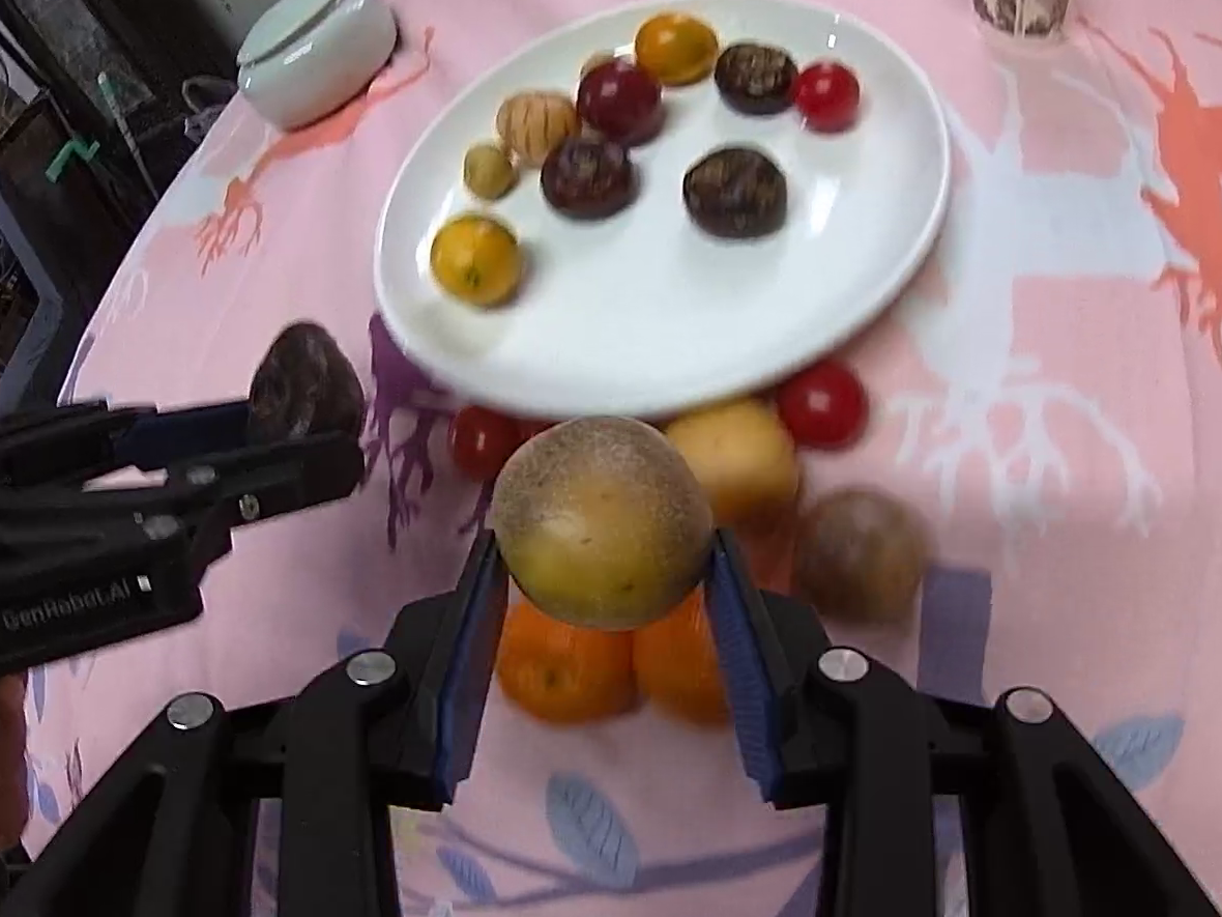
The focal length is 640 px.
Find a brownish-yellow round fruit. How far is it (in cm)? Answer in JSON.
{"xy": [604, 524], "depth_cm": 10.4}
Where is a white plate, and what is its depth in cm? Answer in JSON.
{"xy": [632, 314], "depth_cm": 24.9}
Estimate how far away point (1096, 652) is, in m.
0.144
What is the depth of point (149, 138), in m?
1.214
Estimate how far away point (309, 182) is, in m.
0.392
